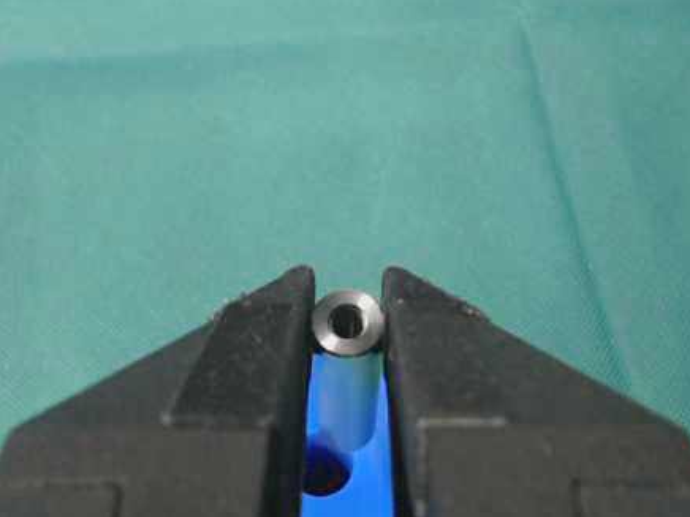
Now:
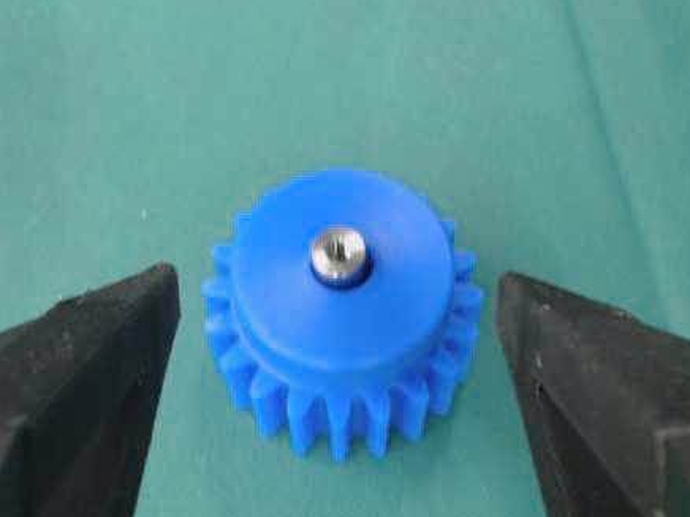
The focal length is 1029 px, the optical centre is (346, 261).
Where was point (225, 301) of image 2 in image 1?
hidden
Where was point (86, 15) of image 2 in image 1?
[65, 169]
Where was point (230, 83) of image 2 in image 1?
[212, 241]
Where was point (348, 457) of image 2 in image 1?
out of view
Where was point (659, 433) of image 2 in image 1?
on the gripper
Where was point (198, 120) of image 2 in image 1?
[179, 281]
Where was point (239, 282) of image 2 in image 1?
hidden
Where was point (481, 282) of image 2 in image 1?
hidden
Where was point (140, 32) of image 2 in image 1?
[120, 187]
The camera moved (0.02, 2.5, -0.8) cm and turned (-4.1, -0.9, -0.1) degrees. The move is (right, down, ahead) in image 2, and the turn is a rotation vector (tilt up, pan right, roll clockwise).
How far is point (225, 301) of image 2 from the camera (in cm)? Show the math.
In image 1: hidden, so can't triangulate
Depth: about 23.4 cm
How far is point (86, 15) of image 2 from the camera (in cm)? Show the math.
In image 1: (65, 169)
Lens distortion: small
Corrected for the turn = (65, 169) rotated by (4.1, 0.9, 0.1) degrees = (80, 94)
Disparity in y = 94 - 15 = 79 px
Pixels from centre = 94 - 261 = -167 px
Depth = (focal length * move down - pixels from centre * move ahead) / disparity = (1029 * 2.5 - (-167) * (-0.8)) / 79 = (2572.5 - 133.6) / 79 = 2438.9 / 79 = 30.9 cm
